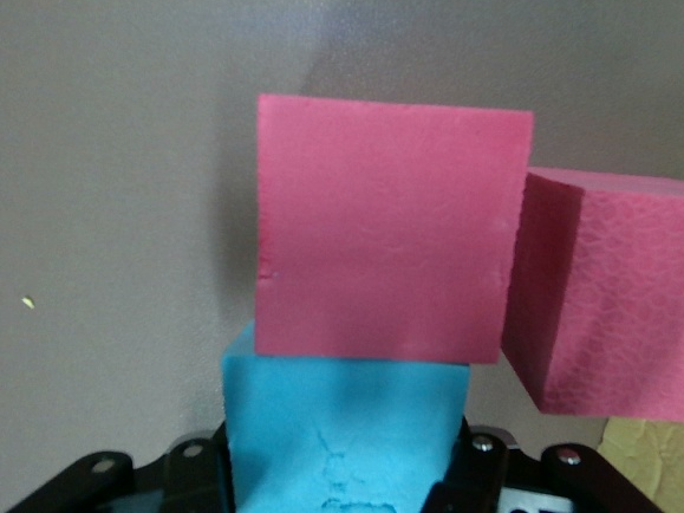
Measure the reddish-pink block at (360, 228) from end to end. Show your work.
Actual size ≈ 5.4 cm
Opposite edges: (258, 224), (516, 235)
Apparent size = √((516 - 258)² + (235 - 224)²) = 258 px
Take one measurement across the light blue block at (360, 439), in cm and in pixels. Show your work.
Actual size ≈ 5.6 cm
Opposite edges: (225, 414), (449, 456)
Apparent size = √((449 - 225)² + (456 - 414)²) = 228 px
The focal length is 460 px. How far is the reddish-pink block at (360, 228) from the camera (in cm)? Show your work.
Depth = focal length × actual size / apparent size = 460 × 5.4 / 258 = 9.6 cm
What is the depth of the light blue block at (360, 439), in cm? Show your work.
Depth = focal length × actual size / apparent size = 460 × 5.6 / 228 = 11.3 cm
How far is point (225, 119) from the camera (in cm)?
15.0
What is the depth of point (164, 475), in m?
0.103
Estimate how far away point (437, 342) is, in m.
0.104
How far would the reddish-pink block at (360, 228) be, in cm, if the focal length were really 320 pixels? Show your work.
Depth = focal length × actual size / apparent size = 320 × 5.4 / 258 = 6.7 cm
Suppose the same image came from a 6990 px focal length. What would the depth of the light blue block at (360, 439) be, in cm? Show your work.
Depth = focal length × actual size / apparent size = 6990 × 5.6 / 228 = 171.7 cm
